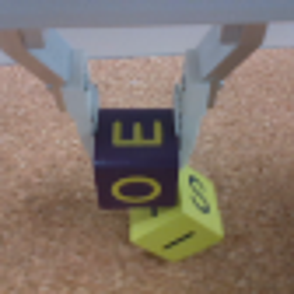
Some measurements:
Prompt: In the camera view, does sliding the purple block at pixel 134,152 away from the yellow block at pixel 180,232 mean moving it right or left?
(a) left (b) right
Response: a

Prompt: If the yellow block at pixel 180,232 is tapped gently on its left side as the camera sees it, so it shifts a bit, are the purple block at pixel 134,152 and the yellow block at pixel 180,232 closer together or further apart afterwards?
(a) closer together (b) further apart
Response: b

